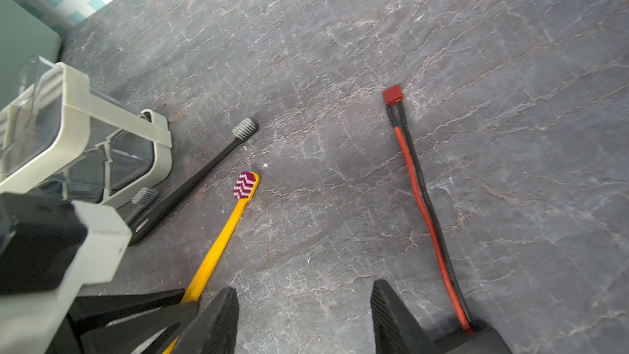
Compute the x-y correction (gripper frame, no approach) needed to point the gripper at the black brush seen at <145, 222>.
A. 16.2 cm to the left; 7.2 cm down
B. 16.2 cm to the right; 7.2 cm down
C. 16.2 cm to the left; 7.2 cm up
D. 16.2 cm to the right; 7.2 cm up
A
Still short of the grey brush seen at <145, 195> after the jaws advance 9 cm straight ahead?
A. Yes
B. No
A
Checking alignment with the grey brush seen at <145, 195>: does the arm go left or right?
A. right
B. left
B
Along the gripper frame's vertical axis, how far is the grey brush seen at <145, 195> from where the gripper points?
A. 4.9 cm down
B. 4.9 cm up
A
